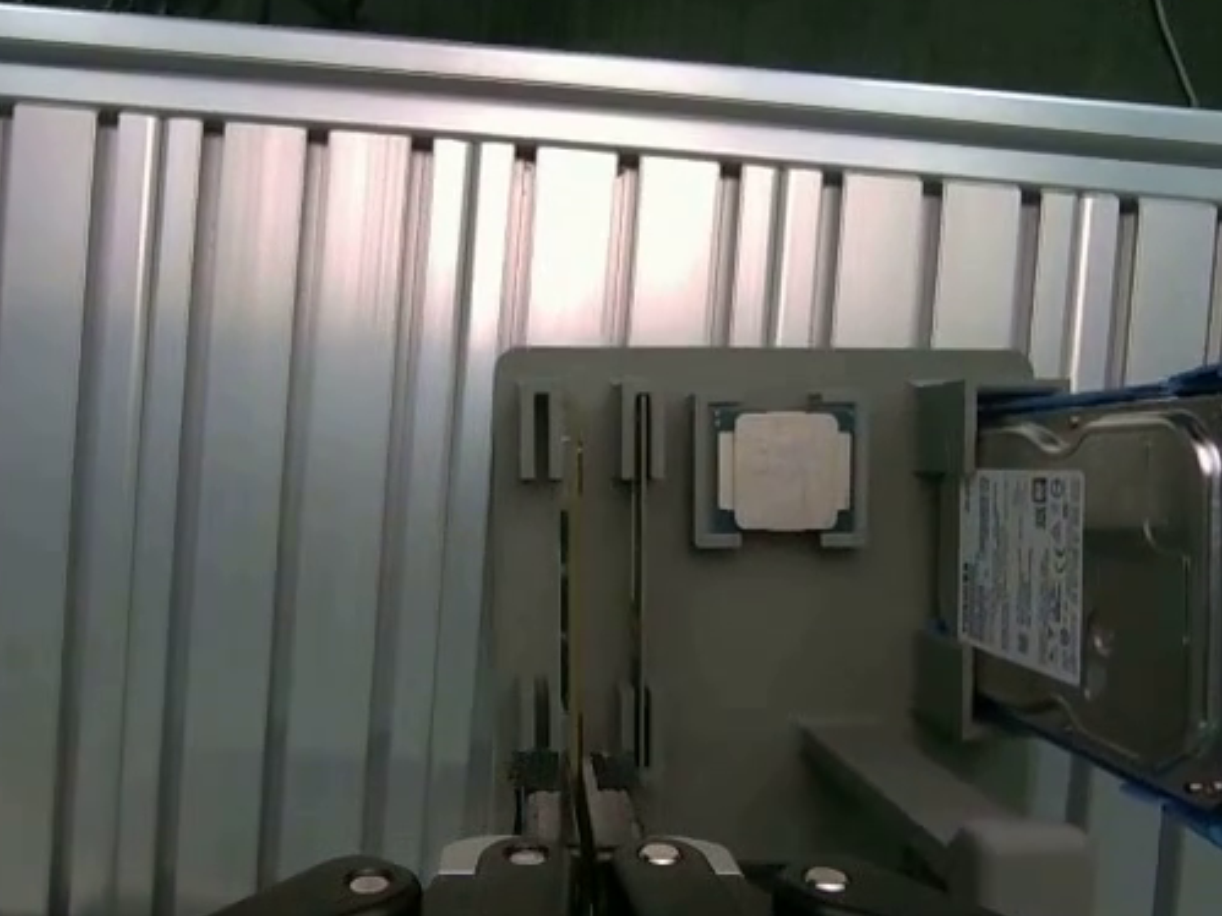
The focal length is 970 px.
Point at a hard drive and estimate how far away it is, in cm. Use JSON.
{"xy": [1154, 667], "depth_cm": 24.1}
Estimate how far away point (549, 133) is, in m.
0.368
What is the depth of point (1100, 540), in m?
0.263
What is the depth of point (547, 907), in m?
0.096
